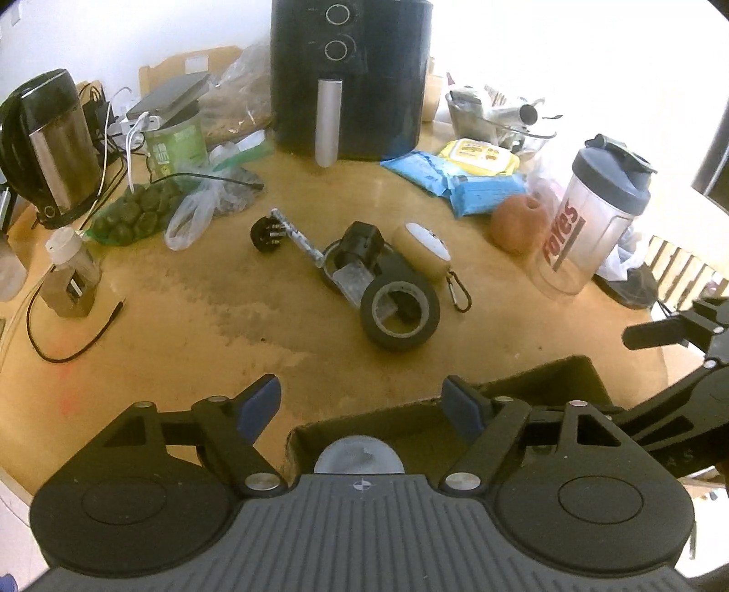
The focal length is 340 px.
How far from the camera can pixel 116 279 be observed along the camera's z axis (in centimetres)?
33.7

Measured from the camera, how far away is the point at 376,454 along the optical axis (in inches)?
7.44

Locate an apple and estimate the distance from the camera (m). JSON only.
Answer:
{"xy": [520, 223], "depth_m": 0.368}

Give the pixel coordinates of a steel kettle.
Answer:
[49, 145]

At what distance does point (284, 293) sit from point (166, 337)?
5.16 inches

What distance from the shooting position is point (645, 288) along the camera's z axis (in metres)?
0.374

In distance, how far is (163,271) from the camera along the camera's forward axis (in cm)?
35.0

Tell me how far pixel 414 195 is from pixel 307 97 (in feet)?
0.711

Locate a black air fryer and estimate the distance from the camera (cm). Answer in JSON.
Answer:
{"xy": [351, 77], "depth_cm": 39.8}

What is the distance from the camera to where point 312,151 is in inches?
19.87

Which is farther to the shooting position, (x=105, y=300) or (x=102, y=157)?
(x=102, y=157)

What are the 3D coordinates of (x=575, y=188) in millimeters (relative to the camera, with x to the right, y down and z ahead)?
(213, -115, 275)

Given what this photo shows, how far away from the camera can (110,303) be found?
1.034 feet

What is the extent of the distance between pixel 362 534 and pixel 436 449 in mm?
222

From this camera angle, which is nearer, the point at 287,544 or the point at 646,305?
the point at 287,544

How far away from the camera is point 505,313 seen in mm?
345

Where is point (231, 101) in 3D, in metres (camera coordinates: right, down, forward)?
(-0.260, -0.405, 0.553)

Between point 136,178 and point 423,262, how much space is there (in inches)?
20.55

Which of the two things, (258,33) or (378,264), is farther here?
(258,33)

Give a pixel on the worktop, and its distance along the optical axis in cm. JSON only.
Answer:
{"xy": [182, 318], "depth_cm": 31.2}

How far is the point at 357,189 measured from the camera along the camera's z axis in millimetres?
466

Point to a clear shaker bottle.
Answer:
(587, 213)
